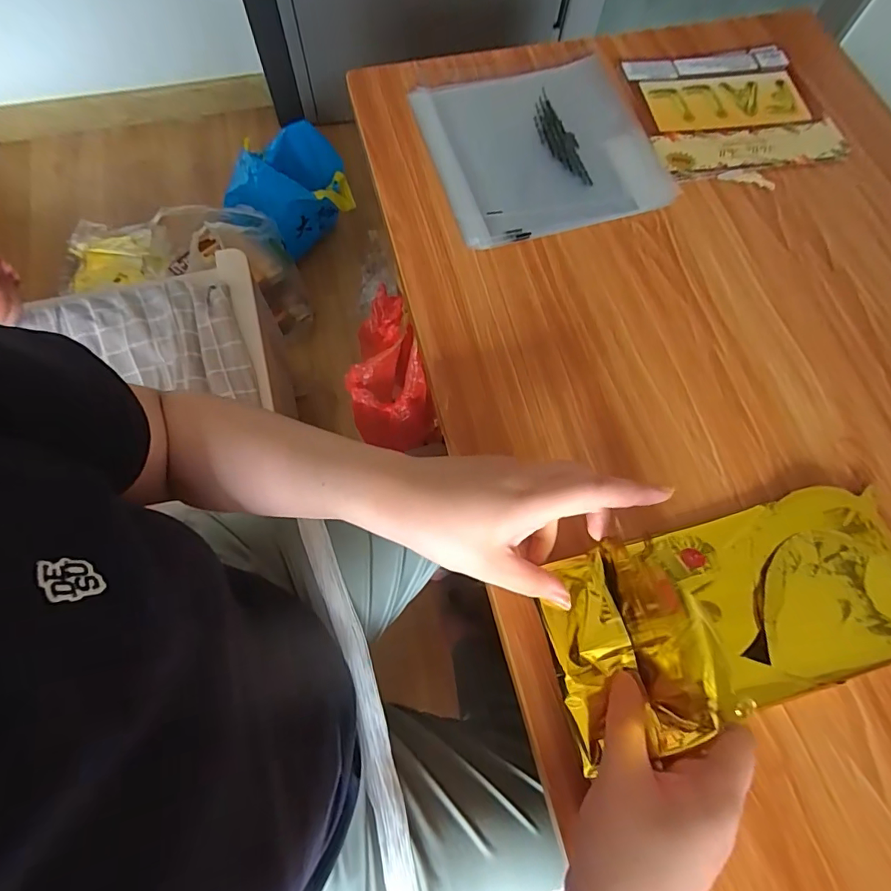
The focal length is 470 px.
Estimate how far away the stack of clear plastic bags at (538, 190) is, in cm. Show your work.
Edges: (437, 173), (641, 125)
Physical size: about 20.3 cm
Size in pixels = sqrt((641 - 437)^2 + (173 - 125)^2) = 210 px
Depth = focal length * physical size / size in pixels = 470 * 20.3 / 210 = 45.4 cm
